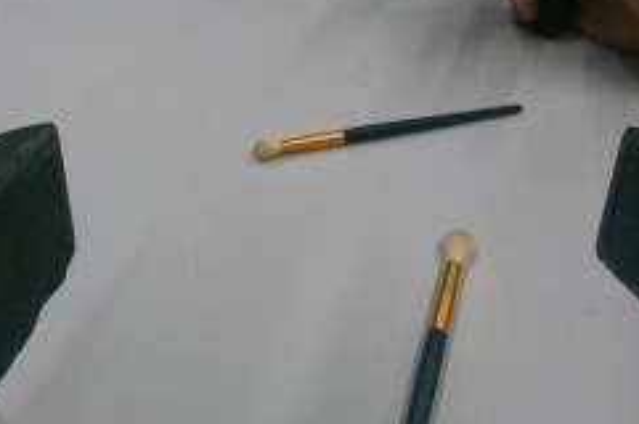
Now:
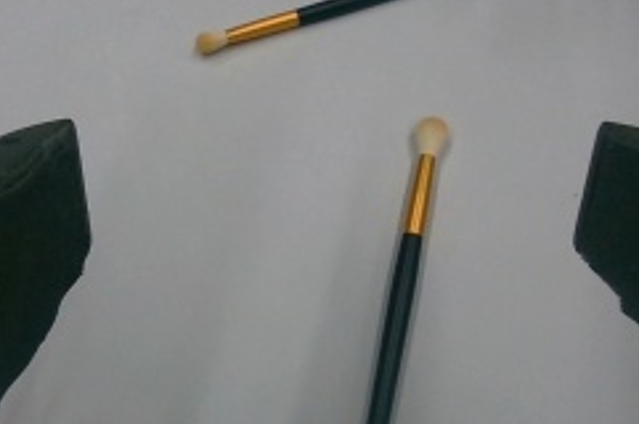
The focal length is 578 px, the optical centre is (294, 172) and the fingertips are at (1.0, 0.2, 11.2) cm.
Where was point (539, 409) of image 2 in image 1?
out of view
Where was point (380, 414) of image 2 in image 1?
out of view
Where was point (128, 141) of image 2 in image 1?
[184, 227]
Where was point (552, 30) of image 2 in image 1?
[571, 168]
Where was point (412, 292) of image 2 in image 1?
[436, 382]
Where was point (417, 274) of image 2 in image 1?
[442, 365]
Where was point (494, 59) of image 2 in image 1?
[518, 187]
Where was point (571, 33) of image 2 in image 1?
[588, 172]
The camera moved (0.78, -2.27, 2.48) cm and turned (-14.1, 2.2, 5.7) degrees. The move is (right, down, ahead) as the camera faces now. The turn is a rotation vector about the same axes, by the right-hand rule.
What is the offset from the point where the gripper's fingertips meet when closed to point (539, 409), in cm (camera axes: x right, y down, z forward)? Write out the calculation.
Match in image 1: out of view, so can't triangulate
Estimated depth ≈ 18.0 cm
Right of the camera = (x - centre x) * depth / focal length = (539 - 294) * 18.0 / 578 = 7.6 cm
Down from the camera = (y - centre y) * depth / focal length = (409 - 172) * 18.0 / 578 = 7.4 cm
Offset = (right, down, depth) - fingertips = (7.6, 7.4, 18.0) - (1.0, 0.2, 11.2) = (6.6, 7.2, 6.8) cm
If I closed now, would that point be between the fingertips? no
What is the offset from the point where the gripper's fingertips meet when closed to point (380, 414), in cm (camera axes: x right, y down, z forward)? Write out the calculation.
Match in image 1: out of view, so can't triangulate
Estimated depth ≈ 17.7 cm
Right of the camera = (x - centre x) * depth / focal length = (380 - 294) * 17.7 / 578 = 2.6 cm
Down from the camera = (y - centre y) * depth / focal length = (414 - 172) * 17.7 / 578 = 7.4 cm
Offset = (right, down, depth) - fingertips = (2.6, 7.4, 17.7) - (1.0, 0.2, 11.2) = (1.6, 7.2, 6.5) cm
If I closed now, would that point be between the fingertips? no
